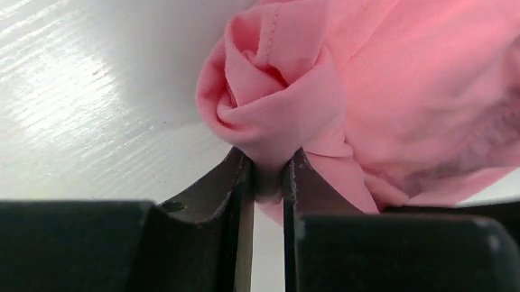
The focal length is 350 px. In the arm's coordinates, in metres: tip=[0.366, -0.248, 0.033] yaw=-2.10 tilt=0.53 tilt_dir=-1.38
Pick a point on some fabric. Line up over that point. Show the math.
Fabric: at (395, 59)
Going straight down, the gripper lands at: (257, 117)
Error right in the picture: about 0.069 m
Error up in the picture: about 0.022 m
Picture right, in the arm's axes = (cos(yaw), sin(yaw)) = (cos(-2.10), sin(-2.10)) = (-0.505, -0.863)
Picture up, in the arm's axes = (-sin(yaw), cos(yaw)) = (0.863, -0.505)
Move = error right * picture right + error up * picture up = 0.069 * (-0.505, -0.863) + 0.022 * (0.863, -0.505) = (-0.016, -0.071) m
Goal = tip + move = (0.366, -0.248) + (-0.016, -0.071) = (0.350, -0.319) m
Distance to move = sqrt((-0.016)^2 + (-0.071)^2) = 0.073 m
Lined up already (within 0.02 m)? 0.073 >= 0.02, so no
